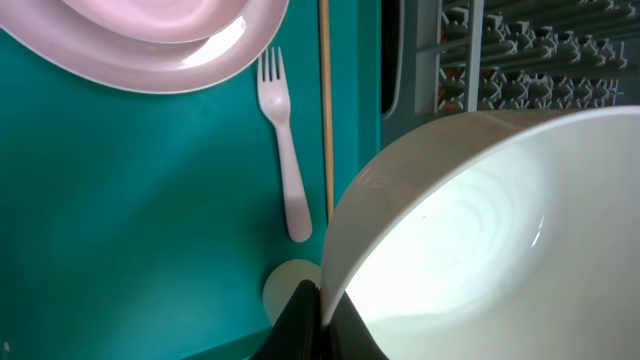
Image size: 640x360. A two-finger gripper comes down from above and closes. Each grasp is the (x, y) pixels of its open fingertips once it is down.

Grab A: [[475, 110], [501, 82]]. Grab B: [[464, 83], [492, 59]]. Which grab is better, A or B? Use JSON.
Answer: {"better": "A", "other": "misses"}

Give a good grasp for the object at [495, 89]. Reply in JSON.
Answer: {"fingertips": [[472, 110], [501, 77]]}

